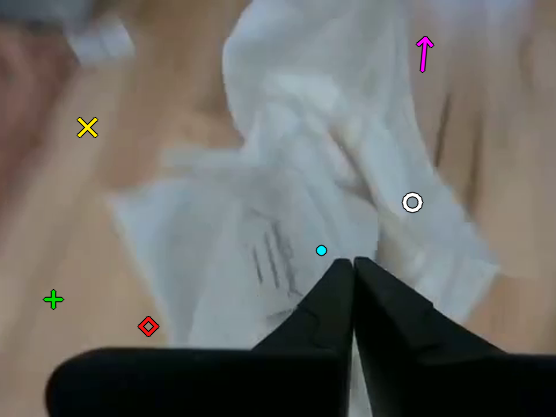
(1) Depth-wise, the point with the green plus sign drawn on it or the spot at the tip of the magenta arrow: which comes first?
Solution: The point with the green plus sign drawn on it
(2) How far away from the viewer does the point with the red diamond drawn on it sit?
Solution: Around 265 millimeters
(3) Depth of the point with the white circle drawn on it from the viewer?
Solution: Around 293 millimeters
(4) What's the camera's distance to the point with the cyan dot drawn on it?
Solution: Around 280 millimeters
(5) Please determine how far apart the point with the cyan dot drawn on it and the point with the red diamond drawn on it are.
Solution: Around 132 millimeters
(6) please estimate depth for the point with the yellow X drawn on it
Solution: Around 326 millimeters
